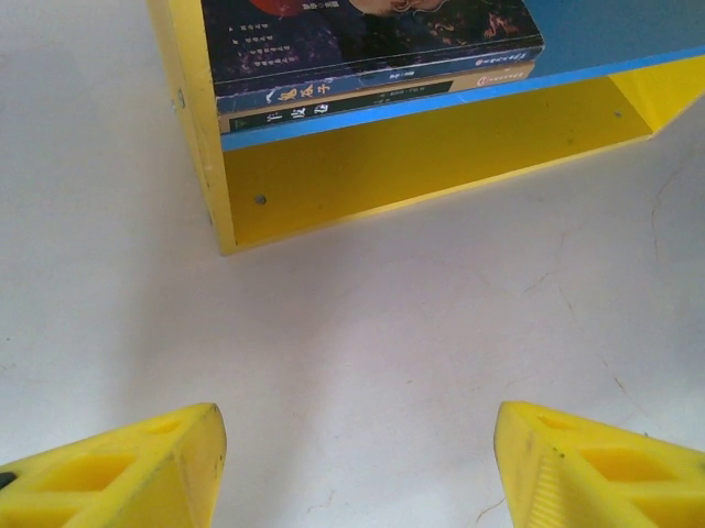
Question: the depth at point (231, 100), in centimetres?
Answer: around 21.5 cm

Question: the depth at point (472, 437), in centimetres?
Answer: around 32.8 cm

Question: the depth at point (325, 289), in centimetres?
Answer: around 35.8 cm

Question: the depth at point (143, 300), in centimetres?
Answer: around 32.9 cm

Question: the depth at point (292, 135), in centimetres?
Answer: around 25.3 cm

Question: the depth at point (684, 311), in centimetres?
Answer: around 41.0 cm

